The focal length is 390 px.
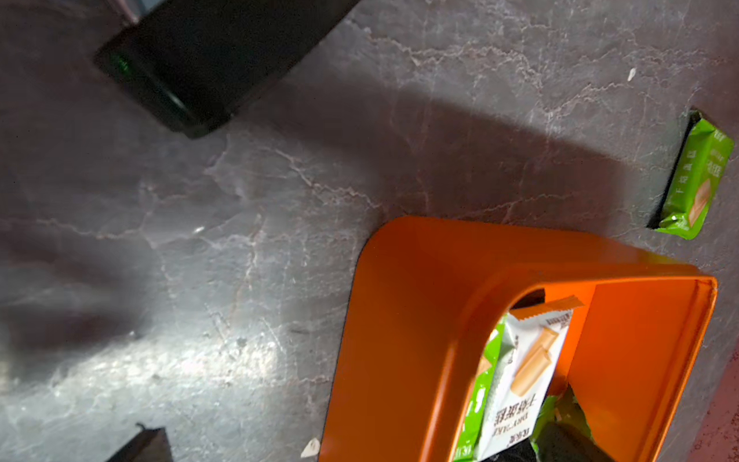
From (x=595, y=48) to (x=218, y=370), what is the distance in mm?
216

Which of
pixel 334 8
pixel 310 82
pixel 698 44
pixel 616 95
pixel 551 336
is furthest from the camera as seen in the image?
pixel 698 44

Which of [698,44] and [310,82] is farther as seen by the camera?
[698,44]

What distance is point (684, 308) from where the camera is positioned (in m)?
0.21

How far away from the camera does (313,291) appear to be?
5.64 inches

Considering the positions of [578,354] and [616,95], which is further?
[578,354]

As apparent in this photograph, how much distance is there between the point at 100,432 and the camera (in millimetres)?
115

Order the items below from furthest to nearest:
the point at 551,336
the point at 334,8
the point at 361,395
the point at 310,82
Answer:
the point at 551,336 > the point at 361,395 > the point at 310,82 > the point at 334,8

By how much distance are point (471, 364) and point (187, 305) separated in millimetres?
86

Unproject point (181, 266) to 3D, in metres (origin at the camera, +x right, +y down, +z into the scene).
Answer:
(-0.056, 0.010, 0.115)

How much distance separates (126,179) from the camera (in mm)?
101

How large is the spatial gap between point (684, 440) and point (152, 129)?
26.42 inches

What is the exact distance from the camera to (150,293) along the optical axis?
113mm

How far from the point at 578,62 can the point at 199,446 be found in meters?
0.22

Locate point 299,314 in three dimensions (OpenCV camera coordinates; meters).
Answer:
(-0.026, 0.028, 0.143)

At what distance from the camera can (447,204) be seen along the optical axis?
0.17 metres

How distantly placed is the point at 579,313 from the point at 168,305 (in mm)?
241

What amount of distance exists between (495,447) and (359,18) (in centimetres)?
17.8

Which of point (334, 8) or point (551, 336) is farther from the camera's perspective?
point (551, 336)

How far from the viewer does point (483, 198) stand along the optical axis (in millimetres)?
181

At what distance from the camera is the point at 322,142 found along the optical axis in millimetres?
129

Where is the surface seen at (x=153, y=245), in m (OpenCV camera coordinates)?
(-0.062, 0.004, 0.109)

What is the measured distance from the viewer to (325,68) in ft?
0.40
